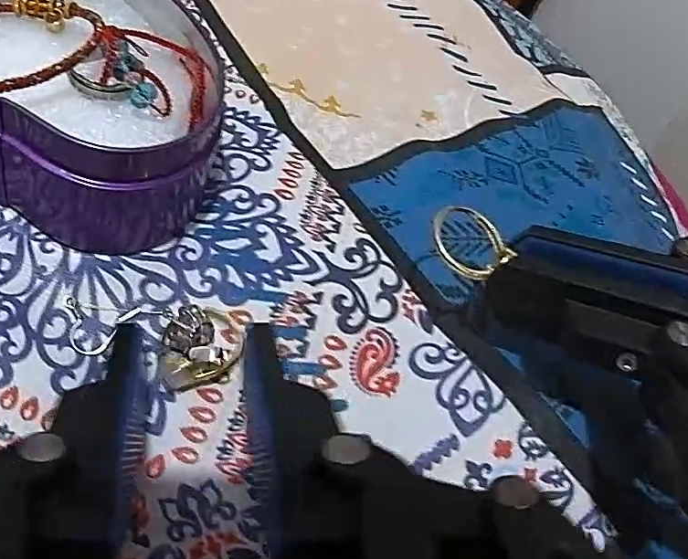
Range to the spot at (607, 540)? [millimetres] 113 millimetres.
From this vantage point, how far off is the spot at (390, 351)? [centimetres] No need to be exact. 14 centimetres.
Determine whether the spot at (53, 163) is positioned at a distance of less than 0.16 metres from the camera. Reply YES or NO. YES.
